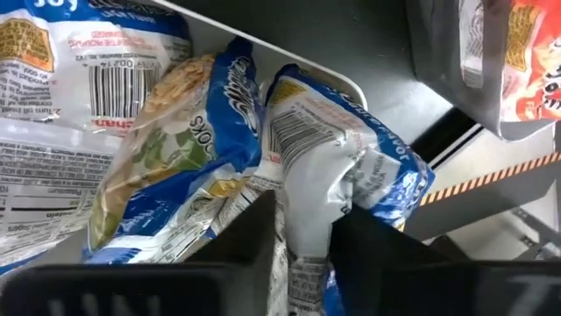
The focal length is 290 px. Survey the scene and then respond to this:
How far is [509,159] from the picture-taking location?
181.8 cm

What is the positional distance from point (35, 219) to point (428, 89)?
10.42 inches

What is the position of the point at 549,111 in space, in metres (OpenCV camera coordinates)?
(0.152, -0.026, 0.159)

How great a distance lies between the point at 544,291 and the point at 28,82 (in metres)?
0.12

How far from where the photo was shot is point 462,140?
10.28 inches

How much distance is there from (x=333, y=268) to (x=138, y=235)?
0.06 meters

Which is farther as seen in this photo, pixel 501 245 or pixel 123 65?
pixel 501 245

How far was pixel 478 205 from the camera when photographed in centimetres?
200.1

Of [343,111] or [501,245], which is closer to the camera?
[343,111]

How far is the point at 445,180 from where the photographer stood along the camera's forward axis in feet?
5.68

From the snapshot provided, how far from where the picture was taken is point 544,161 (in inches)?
77.12

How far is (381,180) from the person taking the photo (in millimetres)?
81

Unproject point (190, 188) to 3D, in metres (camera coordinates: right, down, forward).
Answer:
(-0.026, 0.009, 0.087)

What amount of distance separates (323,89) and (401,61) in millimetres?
140

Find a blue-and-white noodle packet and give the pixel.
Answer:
[337, 154]

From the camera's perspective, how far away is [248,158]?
8.7cm

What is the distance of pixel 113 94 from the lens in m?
0.10
